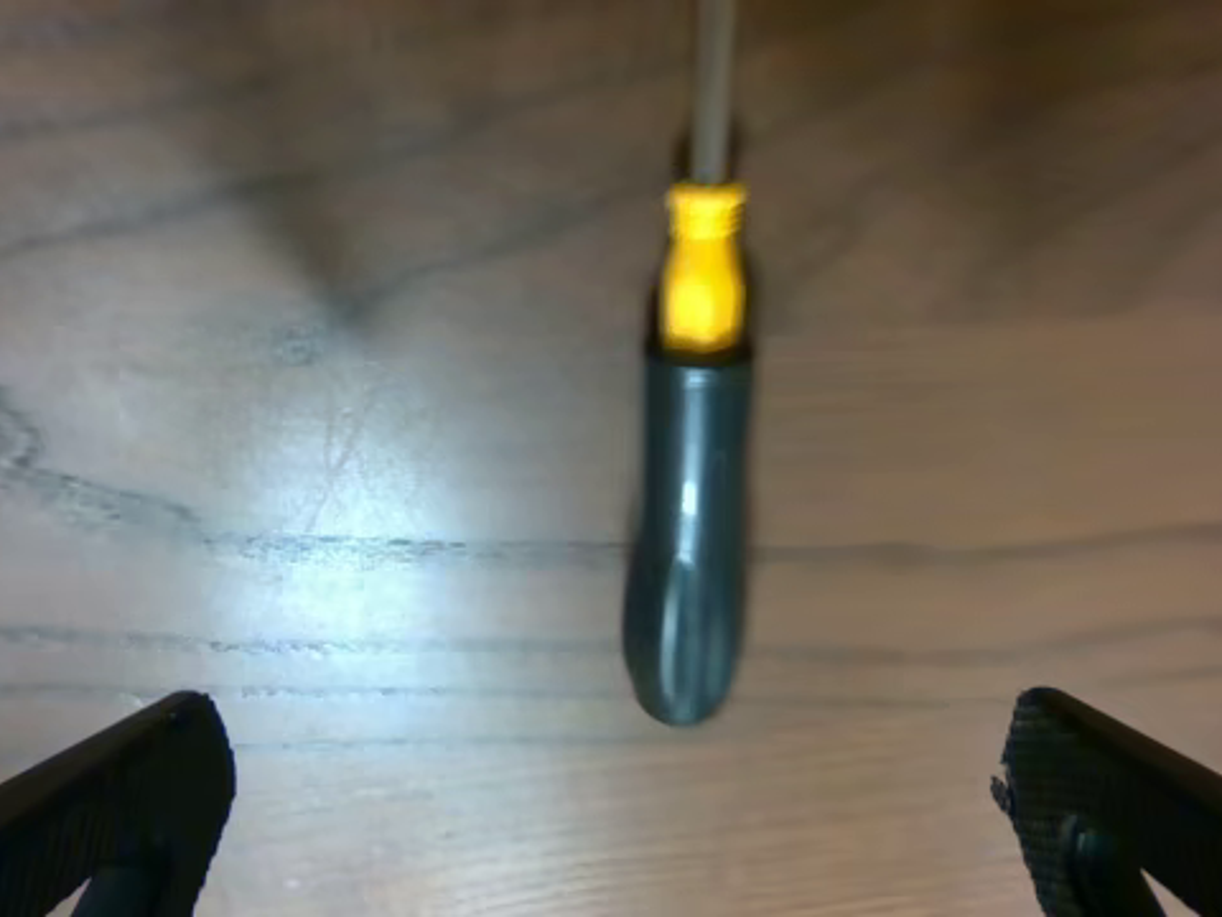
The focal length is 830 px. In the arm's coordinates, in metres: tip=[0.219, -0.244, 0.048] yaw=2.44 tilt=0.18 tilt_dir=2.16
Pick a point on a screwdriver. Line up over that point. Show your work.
Screwdriver: pixel (686, 582)
Spot straight below the gripper: (544, 497)
Gap right in the picture ≈ 0.021 m
Gap up in the picture ≈ -0.008 m
Picture right, in the arm's axes = (cos(yaw), sin(yaw)) = (cos(2.44), sin(2.44)) = (-0.764, 0.645)
Picture up, in the arm's axes = (-sin(yaw), cos(yaw)) = (-0.645, -0.764)
Move = gap right × picture right + gap up × picture up = 0.021 × (-0.764, 0.645) + (-0.008) × (-0.645, -0.764) = (-0.011, 0.020) m
Target = tip + move = (0.219, -0.244) + (-0.011, 0.020) = (0.208, -0.224) m
Distance to move = √((-0.011)² + 0.020²) = 0.023 m
Lined up before moving (within 0.02 m)? 0.023 ≥ 0.02, so no
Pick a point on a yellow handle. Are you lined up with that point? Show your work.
Yellow handle: pixel (701, 291)
Spot straight below the gripper: (544, 497)
Gap right in the picture ≈ 0.022 m
Gap up in the picture ≈ 0.041 m
Picture right, in the arm's axes = (cos(yaw), sin(yaw)) = (cos(2.44), sin(2.44)) = (-0.764, 0.645)
Picture up, in the arm's axes = (-sin(yaw), cos(yaw)) = (-0.645, -0.764)
Move = gap right × picture right + gap up × picture up = 0.022 × (-0.764, 0.645) + 0.041 × (-0.645, -0.764) = (-0.043, -0.017) m
Target = tip + move = (0.219, -0.244) + (-0.043, -0.017) = (0.176, -0.261) m
Distance to move = √((-0.043)² + (-0.017)²) = 0.046 m
Lined up (within 0.02 m)? 0.046 ≥ 0.02, so no
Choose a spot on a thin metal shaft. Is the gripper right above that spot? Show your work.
Thin metal shaft: pixel (714, 75)
Spot straight below the gripper: (544, 497)
Gap right in the picture ≈ 0.025 m
Gap up in the picture ≈ 0.070 m
Picture right, in the arm's axes = (cos(yaw), sin(yaw)) = (cos(2.44), sin(2.44)) = (-0.764, 0.645)
Picture up, in the arm's axes = (-sin(yaw), cos(yaw)) = (-0.645, -0.764)
Move = gap right × picture right + gap up × picture up = 0.025 × (-0.764, 0.645) + 0.070 × (-0.645, -0.764) = (-0.064, -0.037) m
Target = tip + move = (0.219, -0.244) + (-0.064, -0.037) = (0.155, -0.281) m
Distance to move = √((-0.064)² + (-0.037)²) = 0.074 m
Lined up (within 0.02 m)? 0.074 ≥ 0.02, so no
